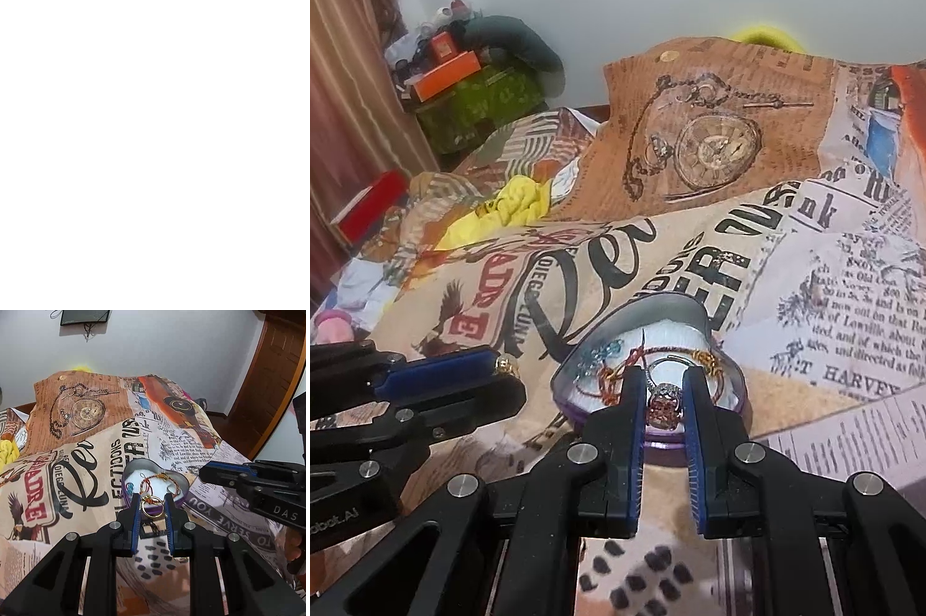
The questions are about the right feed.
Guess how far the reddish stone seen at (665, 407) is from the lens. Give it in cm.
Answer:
~18.5 centimetres
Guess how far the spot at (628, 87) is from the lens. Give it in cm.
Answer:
~57.1 centimetres
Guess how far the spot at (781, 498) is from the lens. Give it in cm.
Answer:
~6.4 centimetres
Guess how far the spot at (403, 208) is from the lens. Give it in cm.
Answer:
~93.2 centimetres
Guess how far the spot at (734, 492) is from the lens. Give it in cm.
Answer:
~7.2 centimetres
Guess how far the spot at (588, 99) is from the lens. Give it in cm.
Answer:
~157.6 centimetres
